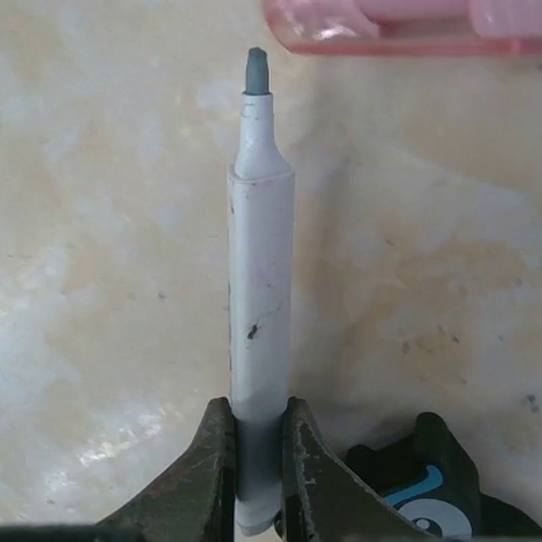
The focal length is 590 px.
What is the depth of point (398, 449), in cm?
14.2
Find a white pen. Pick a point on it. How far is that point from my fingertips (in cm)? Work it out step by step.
Where the fingertips would meet: pixel (265, 409), depth ~ 14.9 cm
White pen: pixel (262, 185), depth ~ 10.1 cm
Forward = object depth - fingertip depth = 10.1 - 14.9 = -4.8 cm
Right of the fingertips ~ 0.1 cm
Down from the fingertips ~ -4.5 cm
Total distance = sqrt(forward**2 + right**2 + down**2) = sqrt((-4.8)**2 + 0.1**2 + (-4.5)**2) = 6.6 cm
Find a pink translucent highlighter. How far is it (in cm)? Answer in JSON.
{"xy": [318, 26], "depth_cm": 10.6}
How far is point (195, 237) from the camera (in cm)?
14.1
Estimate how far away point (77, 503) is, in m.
0.193
